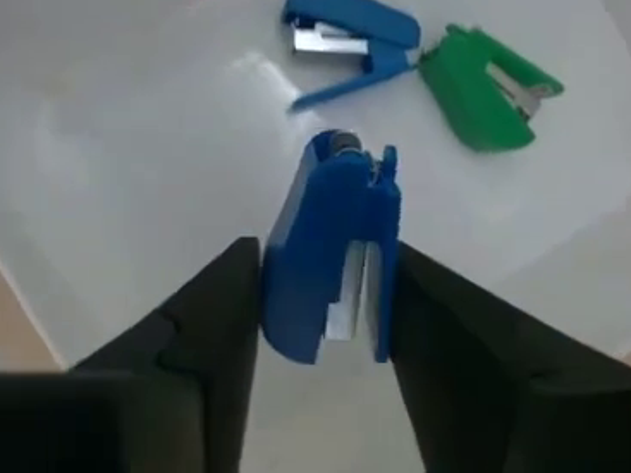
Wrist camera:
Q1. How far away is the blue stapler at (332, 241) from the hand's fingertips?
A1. ~17 mm

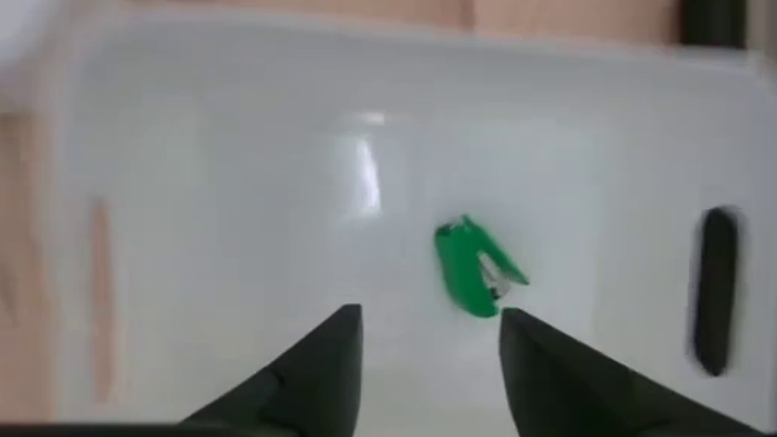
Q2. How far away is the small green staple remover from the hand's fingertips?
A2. ~89 mm

